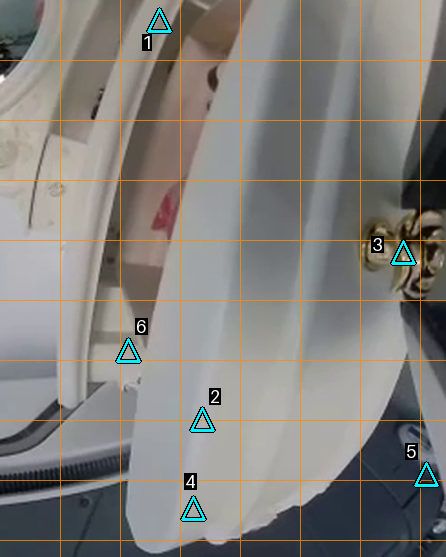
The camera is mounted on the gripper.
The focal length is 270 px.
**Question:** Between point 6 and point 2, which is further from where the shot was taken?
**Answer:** Point 6

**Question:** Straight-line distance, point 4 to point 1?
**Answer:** 34.4 centimetres

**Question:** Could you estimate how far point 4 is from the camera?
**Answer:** 7.1 centimetres

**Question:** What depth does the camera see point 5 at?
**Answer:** 43.0 centimetres

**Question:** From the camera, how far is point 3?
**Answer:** 6.3 centimetres

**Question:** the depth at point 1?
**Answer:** 20.3 centimetres

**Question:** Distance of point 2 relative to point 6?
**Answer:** 30.5 centimetres

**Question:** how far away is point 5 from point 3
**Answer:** 68.6 centimetres

